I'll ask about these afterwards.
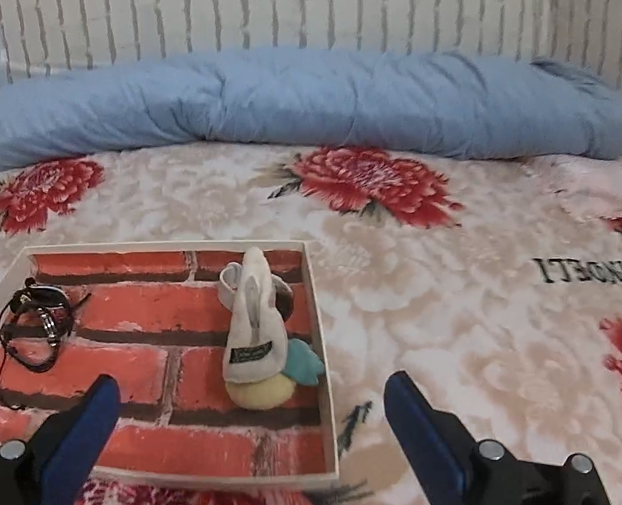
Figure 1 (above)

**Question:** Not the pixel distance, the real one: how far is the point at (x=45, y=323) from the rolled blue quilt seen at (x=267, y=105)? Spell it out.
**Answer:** Fifty-one centimetres.

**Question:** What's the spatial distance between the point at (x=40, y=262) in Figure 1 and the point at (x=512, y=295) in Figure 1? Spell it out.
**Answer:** Fifty-five centimetres.

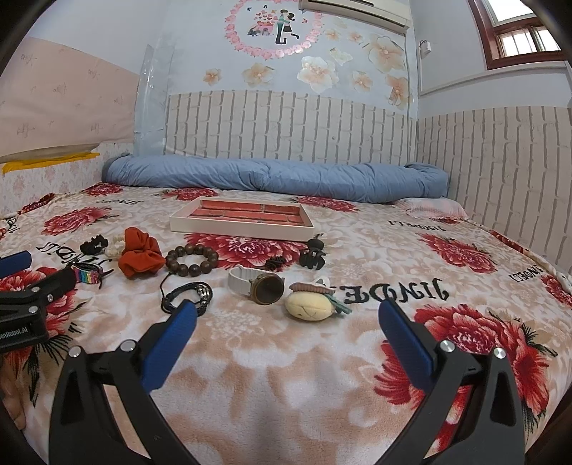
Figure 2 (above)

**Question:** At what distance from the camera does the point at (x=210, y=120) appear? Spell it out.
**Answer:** One hundred twenty-eight centimetres.

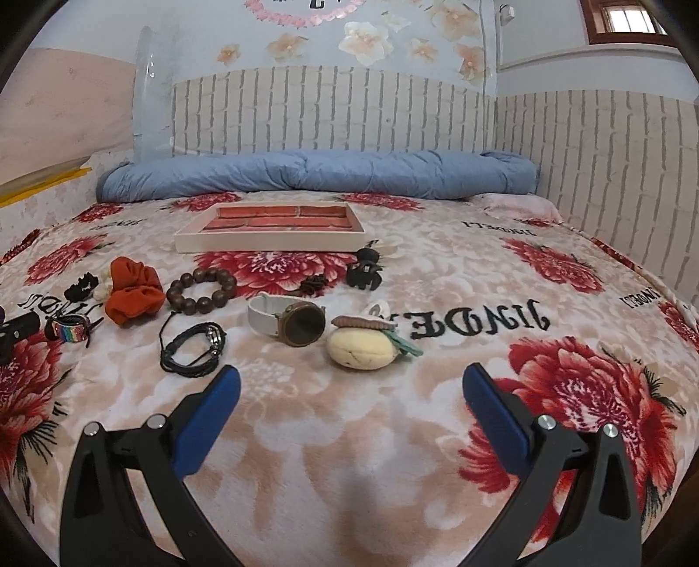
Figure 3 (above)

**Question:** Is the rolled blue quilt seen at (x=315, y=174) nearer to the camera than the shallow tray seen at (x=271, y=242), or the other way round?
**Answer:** The shallow tray.

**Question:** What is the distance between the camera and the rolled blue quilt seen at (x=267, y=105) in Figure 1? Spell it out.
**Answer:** Sixty-two centimetres.

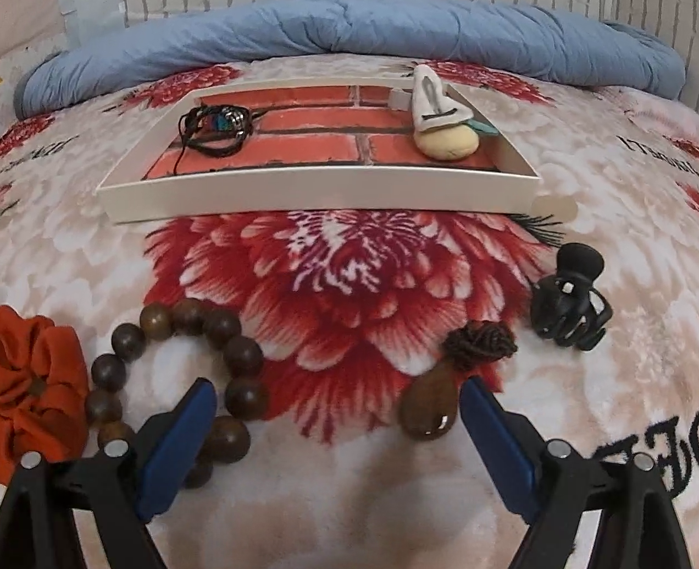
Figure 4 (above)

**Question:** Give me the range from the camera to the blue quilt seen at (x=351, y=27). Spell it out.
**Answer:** Fifty-six centimetres.

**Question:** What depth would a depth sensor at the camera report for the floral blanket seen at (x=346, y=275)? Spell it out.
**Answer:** Nineteen centimetres.

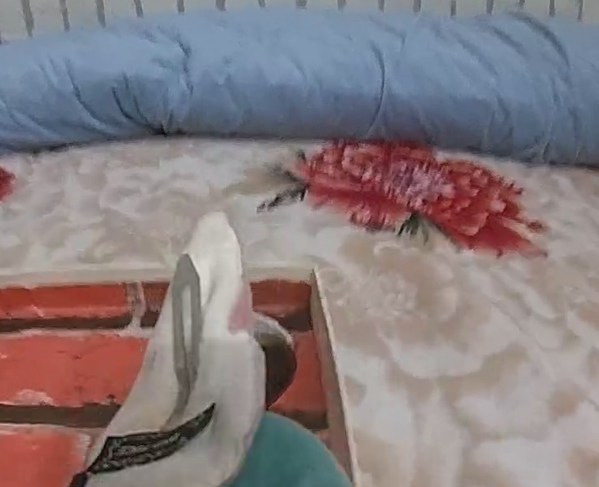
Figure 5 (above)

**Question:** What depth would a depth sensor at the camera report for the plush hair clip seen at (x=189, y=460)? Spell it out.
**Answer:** Nine centimetres.

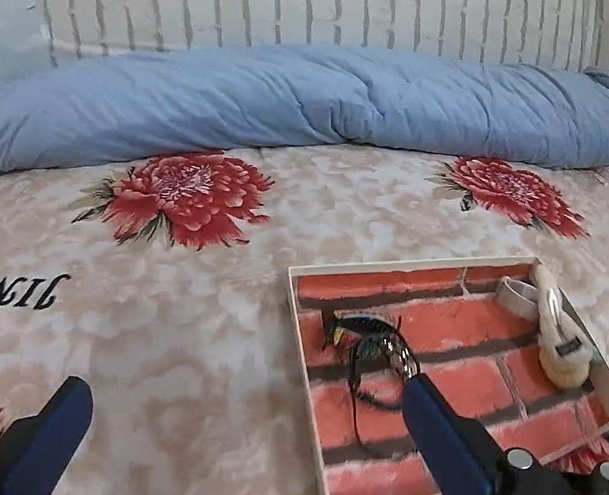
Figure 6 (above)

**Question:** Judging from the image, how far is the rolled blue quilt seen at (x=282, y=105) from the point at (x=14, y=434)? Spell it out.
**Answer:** Sixty-four centimetres.

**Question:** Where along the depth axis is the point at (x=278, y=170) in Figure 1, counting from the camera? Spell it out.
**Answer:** Fifty-eight centimetres.

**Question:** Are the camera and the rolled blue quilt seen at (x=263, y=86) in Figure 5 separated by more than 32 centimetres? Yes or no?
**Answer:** Yes.

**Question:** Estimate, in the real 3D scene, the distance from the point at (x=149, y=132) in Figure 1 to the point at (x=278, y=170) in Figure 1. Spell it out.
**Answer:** Twenty-seven centimetres.

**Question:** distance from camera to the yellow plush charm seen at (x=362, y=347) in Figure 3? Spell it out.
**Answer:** Nineteen centimetres.

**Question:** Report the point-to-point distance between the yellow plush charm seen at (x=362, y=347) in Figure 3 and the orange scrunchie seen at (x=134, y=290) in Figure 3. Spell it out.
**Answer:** Twenty-five centimetres.

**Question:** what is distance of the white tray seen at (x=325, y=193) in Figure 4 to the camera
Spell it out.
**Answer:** Twenty-one centimetres.

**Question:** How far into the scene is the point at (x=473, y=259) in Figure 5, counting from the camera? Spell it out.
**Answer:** Forty centimetres.

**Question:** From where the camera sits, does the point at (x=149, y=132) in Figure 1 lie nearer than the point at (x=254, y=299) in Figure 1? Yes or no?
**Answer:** No.

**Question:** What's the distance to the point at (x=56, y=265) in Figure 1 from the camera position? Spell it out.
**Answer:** Thirty-four centimetres.

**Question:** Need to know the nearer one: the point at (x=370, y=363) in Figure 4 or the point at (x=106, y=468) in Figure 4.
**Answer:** The point at (x=106, y=468) in Figure 4.

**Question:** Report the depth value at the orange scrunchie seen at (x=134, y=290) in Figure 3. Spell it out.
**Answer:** Twenty-two centimetres.

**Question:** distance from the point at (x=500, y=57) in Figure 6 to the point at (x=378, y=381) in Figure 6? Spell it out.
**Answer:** One hundred eighteen centimetres.

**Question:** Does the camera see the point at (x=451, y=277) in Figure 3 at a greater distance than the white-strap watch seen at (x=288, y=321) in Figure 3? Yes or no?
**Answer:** Yes.

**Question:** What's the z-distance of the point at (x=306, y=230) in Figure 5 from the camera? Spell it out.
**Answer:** Forty-three centimetres.

